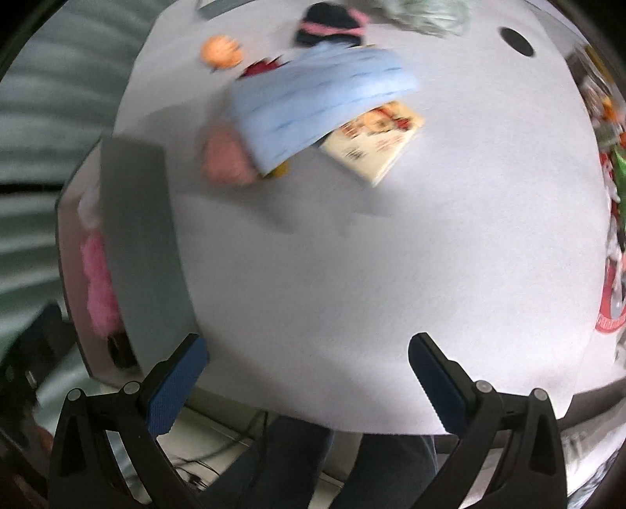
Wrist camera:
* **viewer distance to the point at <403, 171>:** 18cm.
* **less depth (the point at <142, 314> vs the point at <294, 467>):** The point at <142, 314>.
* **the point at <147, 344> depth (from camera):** 18cm.
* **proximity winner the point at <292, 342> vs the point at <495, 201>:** The point at <495, 201>.
